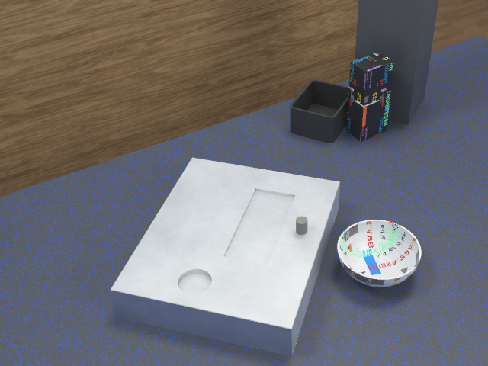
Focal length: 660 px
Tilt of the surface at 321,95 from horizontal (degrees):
90
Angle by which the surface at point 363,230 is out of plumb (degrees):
21
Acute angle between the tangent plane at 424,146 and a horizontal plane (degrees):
0
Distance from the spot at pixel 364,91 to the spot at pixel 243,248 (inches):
11
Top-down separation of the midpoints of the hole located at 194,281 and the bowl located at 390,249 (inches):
7
